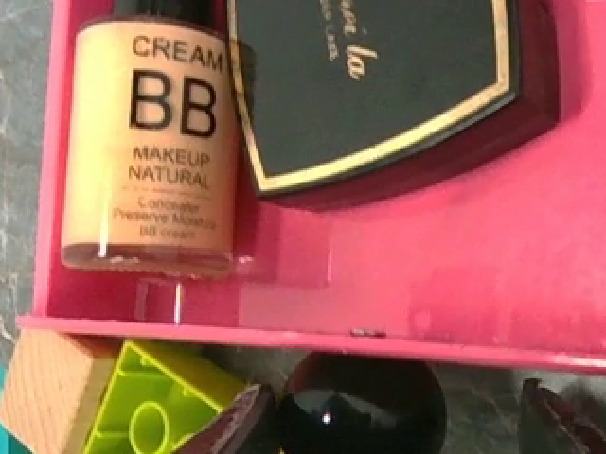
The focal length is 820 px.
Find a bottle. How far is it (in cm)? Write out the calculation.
Position in the image: (152, 157)
Endpoints: (75, 58), (228, 68)
Apparent size = sqrt((228 - 75)^2 + (68 - 58)^2) = 153 px
Physical size: about 3.3 cm
Depth = focal length * physical size / apparent size = 820 * 3.3 / 153 = 17.7 cm
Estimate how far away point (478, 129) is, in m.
0.144
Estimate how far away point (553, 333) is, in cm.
14.9
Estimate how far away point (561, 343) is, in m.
0.148
